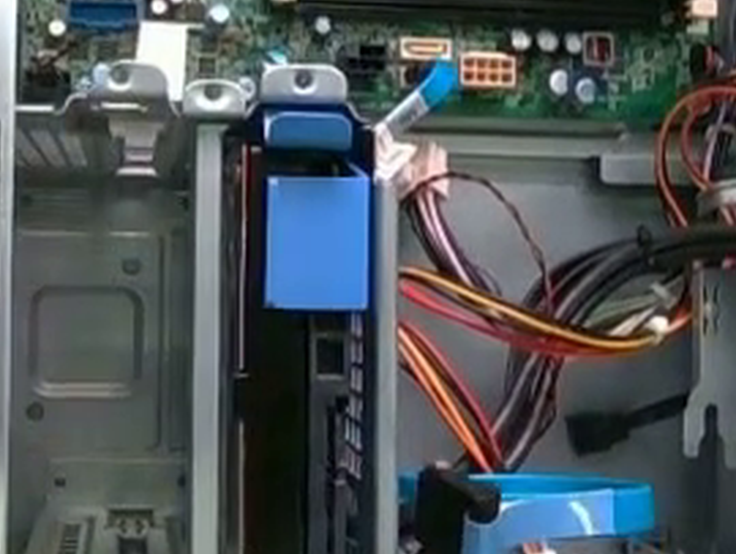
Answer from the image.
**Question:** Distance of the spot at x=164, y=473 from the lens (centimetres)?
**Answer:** It's 35.7 centimetres away.

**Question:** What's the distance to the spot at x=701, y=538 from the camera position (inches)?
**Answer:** I'd estimate 15.7 inches.

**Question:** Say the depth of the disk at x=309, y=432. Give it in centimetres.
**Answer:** 21.7 centimetres or so.

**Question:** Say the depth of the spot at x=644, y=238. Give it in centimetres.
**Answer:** Around 33.4 centimetres.

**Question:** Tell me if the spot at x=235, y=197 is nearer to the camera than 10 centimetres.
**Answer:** no

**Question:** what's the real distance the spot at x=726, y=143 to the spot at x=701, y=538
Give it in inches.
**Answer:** 5.5 inches

